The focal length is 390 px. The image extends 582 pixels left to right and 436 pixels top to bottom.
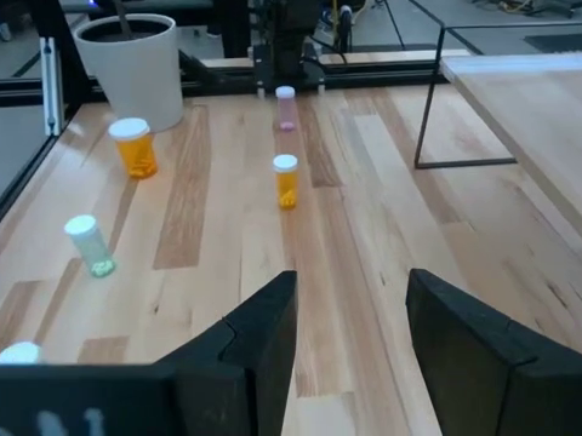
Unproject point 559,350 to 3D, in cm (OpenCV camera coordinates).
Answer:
(4.3, 2.1, 6.0)

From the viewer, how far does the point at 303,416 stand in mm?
288

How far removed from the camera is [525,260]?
0.390m

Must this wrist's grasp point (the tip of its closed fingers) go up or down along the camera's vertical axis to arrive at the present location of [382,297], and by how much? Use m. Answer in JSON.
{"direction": "down", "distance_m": 0.056}

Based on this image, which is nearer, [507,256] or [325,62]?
[507,256]

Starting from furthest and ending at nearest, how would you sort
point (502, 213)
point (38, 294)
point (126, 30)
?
1. point (126, 30)
2. point (502, 213)
3. point (38, 294)

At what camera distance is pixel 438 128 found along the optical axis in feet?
1.967

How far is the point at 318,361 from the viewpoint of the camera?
1.051 feet

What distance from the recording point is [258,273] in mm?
395

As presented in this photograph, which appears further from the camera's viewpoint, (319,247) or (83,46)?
(83,46)

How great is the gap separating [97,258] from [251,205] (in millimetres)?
172

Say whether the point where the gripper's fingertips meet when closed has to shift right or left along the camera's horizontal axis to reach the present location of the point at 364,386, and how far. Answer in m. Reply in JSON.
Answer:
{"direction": "right", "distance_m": 0.040}

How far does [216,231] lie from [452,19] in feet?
14.782

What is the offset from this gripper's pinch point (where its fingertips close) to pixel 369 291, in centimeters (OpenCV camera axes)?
(5.7, 5.1, 26.3)

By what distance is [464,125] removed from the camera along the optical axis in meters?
0.607

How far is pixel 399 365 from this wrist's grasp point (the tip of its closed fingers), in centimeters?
24.0

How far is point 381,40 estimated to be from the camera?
327.0cm

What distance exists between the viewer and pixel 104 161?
559 millimetres

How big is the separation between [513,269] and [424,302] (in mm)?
354

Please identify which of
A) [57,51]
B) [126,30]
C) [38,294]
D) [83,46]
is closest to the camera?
[38,294]

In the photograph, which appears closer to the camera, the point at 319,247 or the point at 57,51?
the point at 319,247

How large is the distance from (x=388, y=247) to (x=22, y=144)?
54.8 centimetres

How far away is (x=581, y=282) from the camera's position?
0.366 meters

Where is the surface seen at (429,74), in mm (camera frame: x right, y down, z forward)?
(260, -268, 719)

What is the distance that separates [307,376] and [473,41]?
11.656 feet

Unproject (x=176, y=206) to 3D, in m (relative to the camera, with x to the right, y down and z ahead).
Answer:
(-0.136, -0.014, 0.480)

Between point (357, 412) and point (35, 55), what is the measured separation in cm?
390.2
